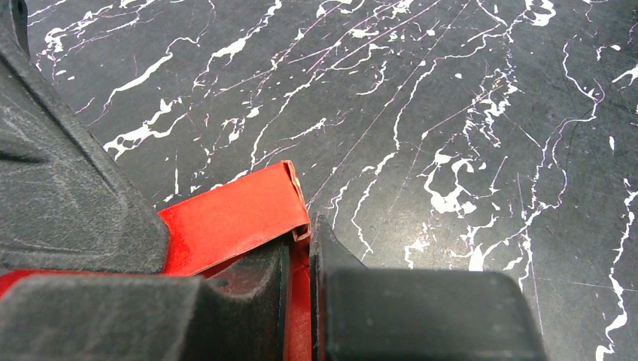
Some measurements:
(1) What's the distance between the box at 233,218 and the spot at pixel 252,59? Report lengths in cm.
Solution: About 18.2 cm.
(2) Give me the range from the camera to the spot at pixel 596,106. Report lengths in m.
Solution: About 0.215 m.
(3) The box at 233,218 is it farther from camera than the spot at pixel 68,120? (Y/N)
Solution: Y.
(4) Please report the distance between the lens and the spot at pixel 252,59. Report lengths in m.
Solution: About 0.243 m.
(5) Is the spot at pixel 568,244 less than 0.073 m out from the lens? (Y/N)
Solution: N.
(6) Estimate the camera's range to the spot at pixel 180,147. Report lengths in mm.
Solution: About 206 mm.
